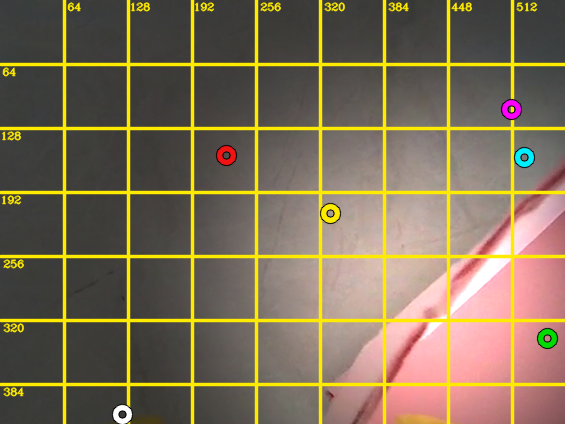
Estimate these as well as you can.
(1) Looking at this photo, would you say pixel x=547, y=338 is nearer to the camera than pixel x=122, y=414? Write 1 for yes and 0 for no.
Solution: 0
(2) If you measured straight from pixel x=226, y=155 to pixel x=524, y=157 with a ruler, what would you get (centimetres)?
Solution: 15.7 cm
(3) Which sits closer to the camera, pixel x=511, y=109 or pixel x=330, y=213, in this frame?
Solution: pixel x=330, y=213
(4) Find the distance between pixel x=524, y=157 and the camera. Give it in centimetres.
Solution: 27.7 cm
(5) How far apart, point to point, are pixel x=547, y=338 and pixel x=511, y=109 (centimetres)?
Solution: 12.2 cm
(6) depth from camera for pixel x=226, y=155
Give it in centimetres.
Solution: 24.0 cm
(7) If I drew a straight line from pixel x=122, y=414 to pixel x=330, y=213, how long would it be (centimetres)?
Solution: 12.5 cm
